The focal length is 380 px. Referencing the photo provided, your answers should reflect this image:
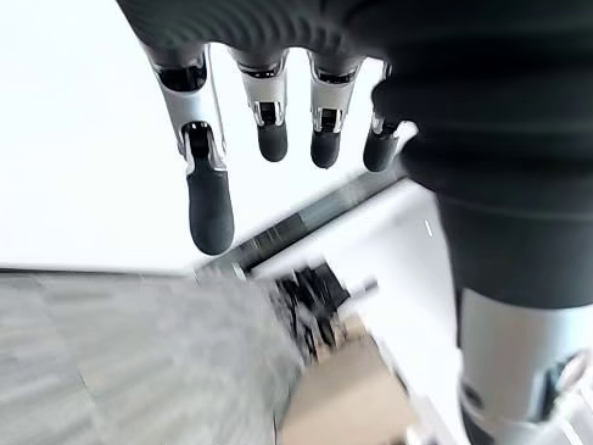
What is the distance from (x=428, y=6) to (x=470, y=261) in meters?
0.04

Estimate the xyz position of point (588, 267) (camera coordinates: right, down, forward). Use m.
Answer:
(0.040, 0.006, 0.052)

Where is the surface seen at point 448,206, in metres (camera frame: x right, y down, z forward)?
(0.023, -0.002, 0.059)

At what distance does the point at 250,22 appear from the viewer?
0.07 meters

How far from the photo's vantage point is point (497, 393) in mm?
69

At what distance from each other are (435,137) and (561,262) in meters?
0.03

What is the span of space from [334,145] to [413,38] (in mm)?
145

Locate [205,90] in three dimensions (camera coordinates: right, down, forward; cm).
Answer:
(-2.7, -3.9, 11.8)

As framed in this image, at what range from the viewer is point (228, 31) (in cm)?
7.6

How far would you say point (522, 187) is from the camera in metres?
0.05

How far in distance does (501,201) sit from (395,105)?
0.068 feet

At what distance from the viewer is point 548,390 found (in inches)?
2.52

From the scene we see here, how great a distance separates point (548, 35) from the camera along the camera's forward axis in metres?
0.04

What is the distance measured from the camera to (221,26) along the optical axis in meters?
0.07

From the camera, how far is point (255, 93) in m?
0.16

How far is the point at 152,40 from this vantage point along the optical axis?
0.08m

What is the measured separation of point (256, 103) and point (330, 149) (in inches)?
1.85
